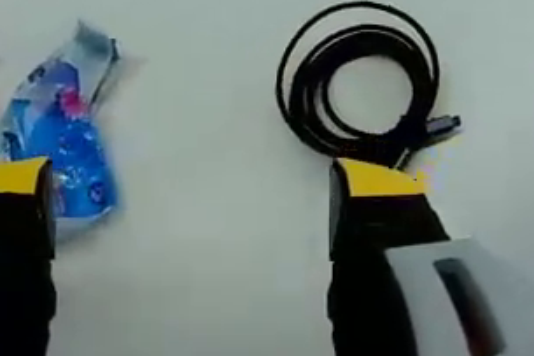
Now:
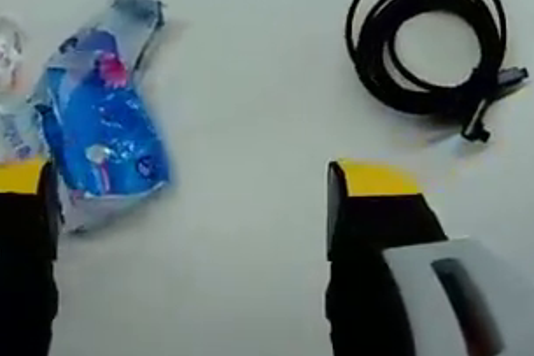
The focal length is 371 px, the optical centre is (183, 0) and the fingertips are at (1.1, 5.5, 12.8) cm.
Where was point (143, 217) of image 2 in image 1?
[92, 239]
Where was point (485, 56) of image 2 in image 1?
[415, 104]
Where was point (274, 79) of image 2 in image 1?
[215, 118]
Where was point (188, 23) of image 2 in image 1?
[145, 59]
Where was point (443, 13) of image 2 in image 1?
[381, 57]
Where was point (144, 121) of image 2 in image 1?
[97, 151]
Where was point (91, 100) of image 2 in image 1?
[52, 130]
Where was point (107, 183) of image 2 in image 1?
[62, 206]
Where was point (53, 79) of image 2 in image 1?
[18, 110]
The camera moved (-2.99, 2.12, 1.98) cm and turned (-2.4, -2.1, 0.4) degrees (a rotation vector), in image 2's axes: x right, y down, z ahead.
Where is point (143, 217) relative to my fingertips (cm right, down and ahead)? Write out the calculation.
In image 1: (92, 239)
Lens distortion: too large to triangulate
Depth by eye ~ 22.4 cm
Right of the camera ~ -2.8 cm
Down from the camera ~ 15.0 cm
From the fingertips = (right, down, depth) - fingertips = (-2.8, 15.0, 22.4) - (1.1, 5.5, 12.8) = (-3.9, 9.5, 9.6) cm
Between the fingers? no
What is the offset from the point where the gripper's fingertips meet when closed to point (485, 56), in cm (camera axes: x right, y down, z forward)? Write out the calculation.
In image 1: (415, 104)
Lens distortion: too large to triangulate
Depth by eye ~ 16.1 cm
Right of the camera ~ 17.7 cm
Down from the camera ~ 3.3 cm
From the fingertips = (right, down, depth) - fingertips = (17.7, 3.3, 16.1) - (1.1, 5.5, 12.8) = (16.6, -2.2, 3.3) cm
Between the fingers? no
